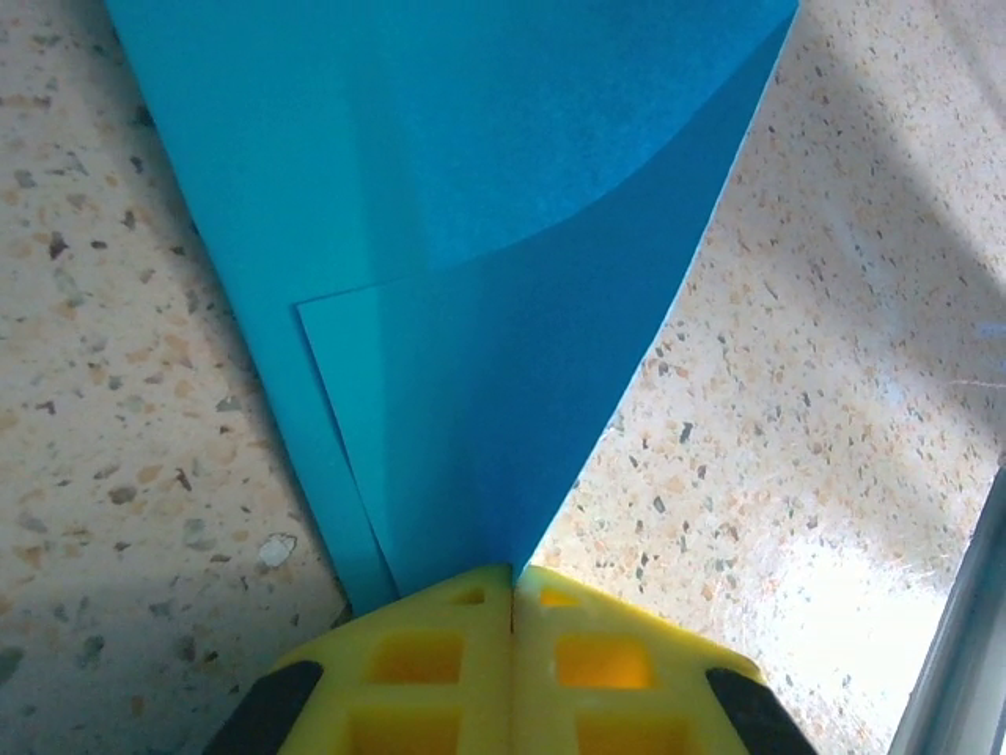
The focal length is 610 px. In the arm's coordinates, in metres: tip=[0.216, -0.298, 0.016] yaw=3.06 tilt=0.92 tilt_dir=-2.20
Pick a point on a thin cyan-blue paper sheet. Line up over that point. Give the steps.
Thin cyan-blue paper sheet: at (451, 200)
Where the gripper would land: (489, 598)
Error right in the picture ≈ -0.013 m
Error up in the picture ≈ 0.064 m
Picture right, in the arm's axes = (cos(yaw), sin(yaw)) = (cos(3.06), sin(3.06)) = (-0.997, 0.082)
Picture up, in the arm's axes = (-sin(yaw), cos(yaw)) = (-0.082, -0.997)
Move = error right · picture right + error up · picture up = -0.013 · (-0.997, 0.082) + 0.064 · (-0.082, -0.997) = (0.008, -0.065) m
Goal = tip + move = (0.216, -0.298) + (0.008, -0.065) = (0.224, -0.363) m
Length of the move = √(0.008² + (-0.065)²) = 0.065 m
Lined up already (within 0.02 m)? 0.065 ≥ 0.02, so no
